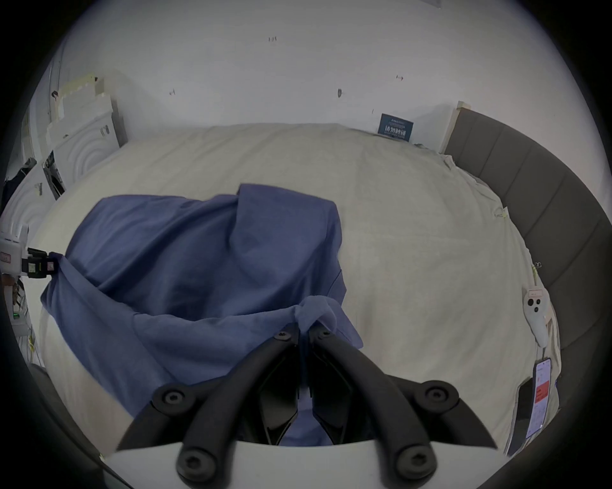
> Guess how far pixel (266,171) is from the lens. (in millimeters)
350 millimeters
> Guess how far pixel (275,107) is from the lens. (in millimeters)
732 millimeters
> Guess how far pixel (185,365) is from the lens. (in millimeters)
109 millimeters
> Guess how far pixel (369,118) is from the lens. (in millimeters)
723 millimeters
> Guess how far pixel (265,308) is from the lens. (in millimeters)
155 millimeters
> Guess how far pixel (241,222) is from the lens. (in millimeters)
203 millimeters
